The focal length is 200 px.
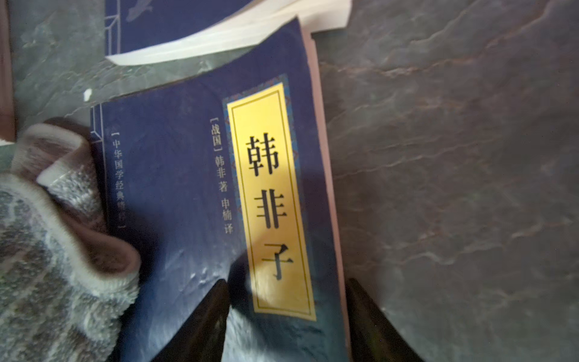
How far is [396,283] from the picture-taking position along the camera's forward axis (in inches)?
3.74

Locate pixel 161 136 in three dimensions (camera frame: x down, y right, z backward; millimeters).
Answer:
(-21, -67, -109)

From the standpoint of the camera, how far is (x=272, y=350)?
9.0 cm

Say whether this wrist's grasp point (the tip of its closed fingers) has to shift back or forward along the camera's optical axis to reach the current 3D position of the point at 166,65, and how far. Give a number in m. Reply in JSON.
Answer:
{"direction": "forward", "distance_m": 0.024}

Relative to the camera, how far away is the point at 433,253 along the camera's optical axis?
93 millimetres

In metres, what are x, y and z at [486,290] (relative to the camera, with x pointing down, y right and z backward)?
(0.046, 0.088, -0.089)

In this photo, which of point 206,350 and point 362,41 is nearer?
point 206,350

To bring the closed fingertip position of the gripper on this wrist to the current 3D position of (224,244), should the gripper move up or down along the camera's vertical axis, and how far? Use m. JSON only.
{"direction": "up", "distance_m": 0.021}

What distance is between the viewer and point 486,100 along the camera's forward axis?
0.091m

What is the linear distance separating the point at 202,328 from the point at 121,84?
13.6cm

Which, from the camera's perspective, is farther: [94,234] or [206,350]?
[94,234]

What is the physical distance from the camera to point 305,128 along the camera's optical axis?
0.257 feet

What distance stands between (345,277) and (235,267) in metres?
0.053

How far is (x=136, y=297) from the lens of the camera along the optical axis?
10.6 centimetres

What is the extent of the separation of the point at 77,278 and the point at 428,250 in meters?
0.165

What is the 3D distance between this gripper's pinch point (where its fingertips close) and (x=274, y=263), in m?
0.018

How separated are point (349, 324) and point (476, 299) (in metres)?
0.061

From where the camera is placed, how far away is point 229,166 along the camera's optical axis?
0.096 meters

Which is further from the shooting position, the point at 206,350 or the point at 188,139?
the point at 188,139

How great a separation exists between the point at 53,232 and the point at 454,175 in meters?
0.192

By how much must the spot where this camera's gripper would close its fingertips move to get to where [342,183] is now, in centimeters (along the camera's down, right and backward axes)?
(-4.8, 2.7, -0.5)

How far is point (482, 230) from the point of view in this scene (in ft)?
0.294

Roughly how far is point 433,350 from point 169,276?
5.11 inches

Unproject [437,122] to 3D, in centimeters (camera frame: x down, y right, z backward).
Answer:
(-2.4, 7.1, -9.4)

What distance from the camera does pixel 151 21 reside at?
10.7 centimetres
